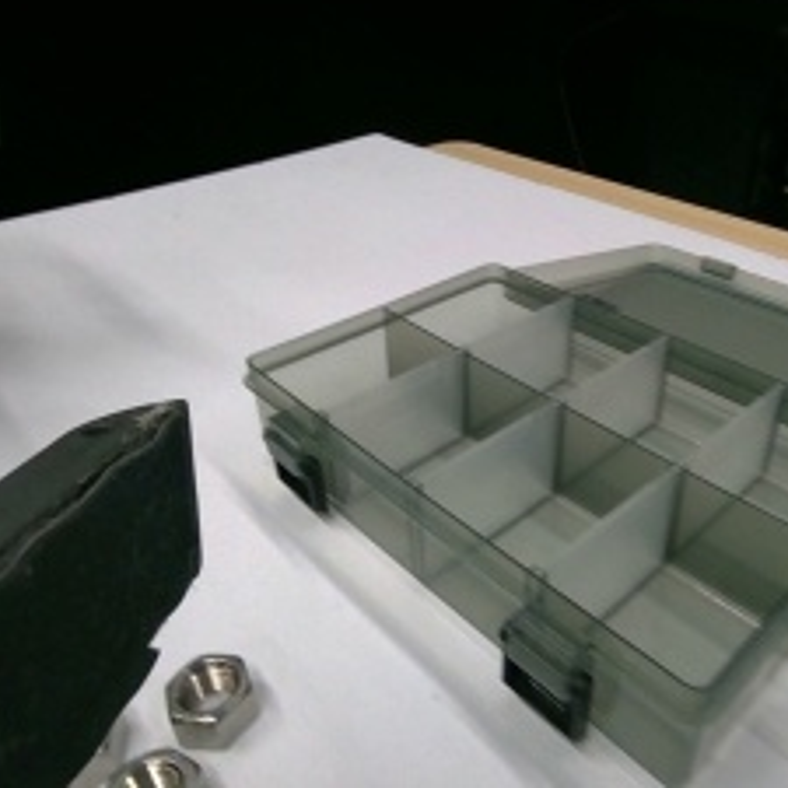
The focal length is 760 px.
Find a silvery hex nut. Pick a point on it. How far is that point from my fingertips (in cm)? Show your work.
Where the fingertips would meet: at (549, 411), depth ~ 11.2 cm
Silvery hex nut: at (208, 691), depth ~ 20.5 cm
Ahead = object depth - fingertip depth = 20.5 - 11.2 = 9.3 cm
Right of the fingertips ~ -8.5 cm
Down from the fingertips ~ 8.1 cm
Distance = sqrt(ahead**2 + right**2 + down**2) = sqrt(9.3**2 + (-8.5)**2 + 8.1**2) = 15.0 cm
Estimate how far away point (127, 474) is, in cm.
7.1
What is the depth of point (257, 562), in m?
0.25
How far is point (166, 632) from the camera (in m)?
0.23
